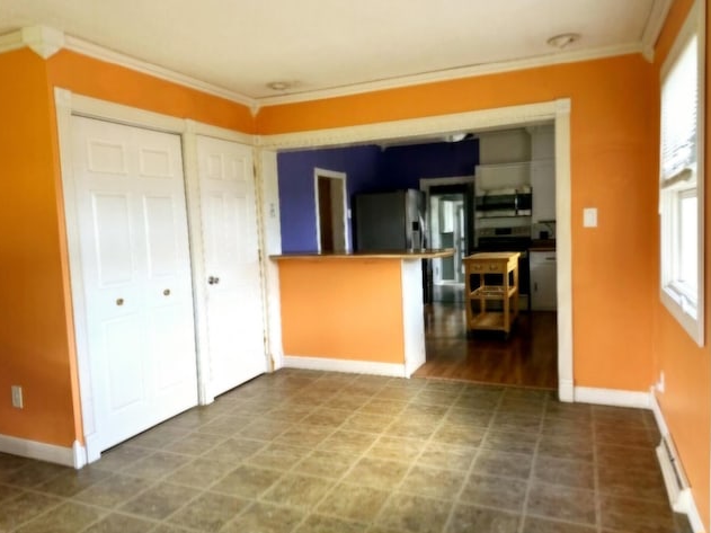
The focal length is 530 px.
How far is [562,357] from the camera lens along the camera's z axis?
3.50 m

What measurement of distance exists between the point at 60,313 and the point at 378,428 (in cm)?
189

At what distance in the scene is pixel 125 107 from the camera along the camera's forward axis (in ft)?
10.1

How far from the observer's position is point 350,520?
221cm

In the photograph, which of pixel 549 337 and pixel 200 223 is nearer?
pixel 200 223

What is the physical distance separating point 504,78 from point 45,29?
8.90 feet

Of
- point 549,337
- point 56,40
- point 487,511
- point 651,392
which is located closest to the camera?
point 487,511

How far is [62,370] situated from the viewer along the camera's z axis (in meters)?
2.79

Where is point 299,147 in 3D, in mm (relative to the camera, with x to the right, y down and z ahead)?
(-456, -967, 4249)

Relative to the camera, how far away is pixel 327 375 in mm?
4335

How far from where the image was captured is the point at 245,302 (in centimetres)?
420

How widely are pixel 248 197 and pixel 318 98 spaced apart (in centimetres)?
96

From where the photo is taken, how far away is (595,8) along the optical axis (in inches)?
104

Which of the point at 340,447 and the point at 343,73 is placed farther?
the point at 343,73

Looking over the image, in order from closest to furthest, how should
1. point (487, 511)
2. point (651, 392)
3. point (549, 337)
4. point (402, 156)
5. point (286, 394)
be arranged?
point (487, 511)
point (651, 392)
point (286, 394)
point (549, 337)
point (402, 156)

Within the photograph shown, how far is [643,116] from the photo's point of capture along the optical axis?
3.20 m

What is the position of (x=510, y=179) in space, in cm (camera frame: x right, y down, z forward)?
(208, -116, 703)

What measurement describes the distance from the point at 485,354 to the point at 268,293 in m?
2.02

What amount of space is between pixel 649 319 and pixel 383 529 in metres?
2.20

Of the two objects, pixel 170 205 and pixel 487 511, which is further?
pixel 170 205

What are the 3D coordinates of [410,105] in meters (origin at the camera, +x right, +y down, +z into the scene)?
(0.40, -1.17, 3.82)

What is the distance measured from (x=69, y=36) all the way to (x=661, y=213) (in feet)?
10.8

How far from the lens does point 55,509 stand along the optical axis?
7.84 ft
